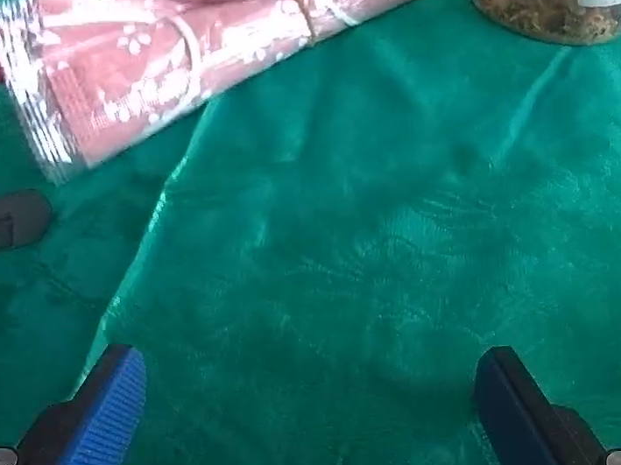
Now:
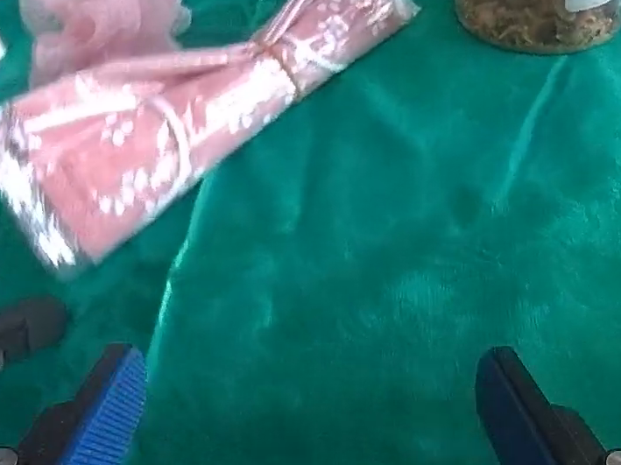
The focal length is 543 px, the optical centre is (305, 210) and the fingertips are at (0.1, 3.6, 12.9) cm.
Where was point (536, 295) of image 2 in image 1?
[525, 247]
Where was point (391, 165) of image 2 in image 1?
[396, 115]
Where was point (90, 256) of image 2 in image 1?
[86, 159]
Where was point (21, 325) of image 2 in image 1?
[6, 217]
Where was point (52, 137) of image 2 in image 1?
[68, 36]
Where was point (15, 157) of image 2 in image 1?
[27, 50]
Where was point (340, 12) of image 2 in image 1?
out of view
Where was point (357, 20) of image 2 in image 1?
out of view
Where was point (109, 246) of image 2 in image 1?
[107, 152]
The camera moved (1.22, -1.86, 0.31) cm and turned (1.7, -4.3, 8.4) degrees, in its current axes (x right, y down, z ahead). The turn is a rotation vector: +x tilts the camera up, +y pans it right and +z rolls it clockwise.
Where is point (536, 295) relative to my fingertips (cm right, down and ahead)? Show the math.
In image 1: (525, 247)
Lens distortion: too large to triangulate
Depth ≈ 14.1 cm
Right of the camera ≈ 6.5 cm
Down from the camera ≈ 2.4 cm
From the fingertips = (right, down, depth) - fingertips = (6.5, 2.4, 14.1) - (0.1, 3.6, 12.9) = (6.4, -1.2, 1.2) cm
Between the fingers? no
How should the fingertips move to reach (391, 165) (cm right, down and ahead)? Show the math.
In image 1: (396, 115)
Lens distortion: small
Without the rotation = (396, 115) rotated by (-1.7, 4.3, -8.4) degrees = (424, 115)
Parallax in y = 115 - 165 = -50 px
Pixels from centre = 115 - 210 = -95 px
Depth = (focal length * move down - pixels from centre * move ahead) / parallax = (543 * (-1.86) - (-95) * 0.31) / (-50) = (-1009.98 - (-29.45)) / (-50) = -980.53 / (-50) = 19.6 cm
Right of the camera = (x - centre x) * depth / focal length = (391 - 305) * 19.6 / 543 = 3.1 cm
Down from the camera = (y - centre y) * depth / focal length = (165 - 210) * 19.6 / 543 = -1.6 cm
From the fingertips = (right, down, depth) - fingertips = (3.1, -1.6, 19.6) - (0.1, 3.6, 12.9) = (3.0, -5.2, 6.7) cm
Between the fingers? no
